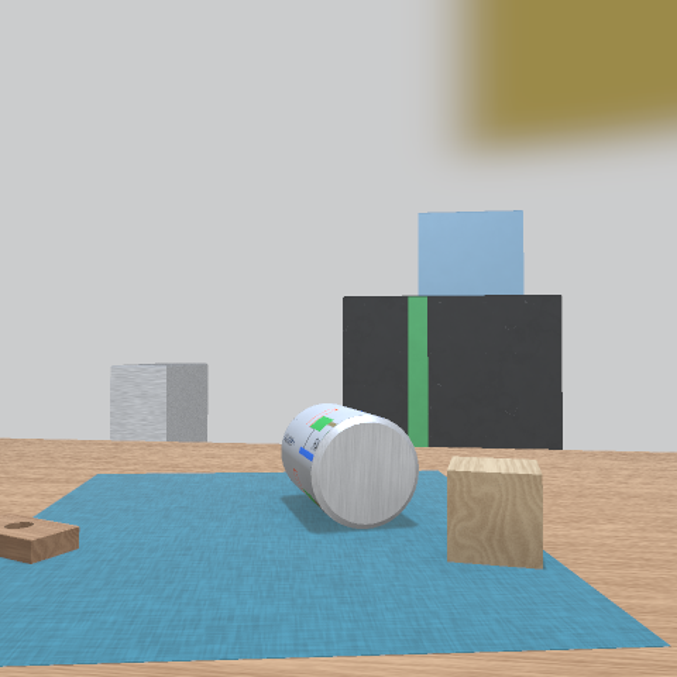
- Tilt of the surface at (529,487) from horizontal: 90°
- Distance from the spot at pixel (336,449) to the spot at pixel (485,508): 10.4 cm
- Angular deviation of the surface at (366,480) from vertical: 0°
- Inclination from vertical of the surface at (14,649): 90°
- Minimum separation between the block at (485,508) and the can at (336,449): 3.0 cm
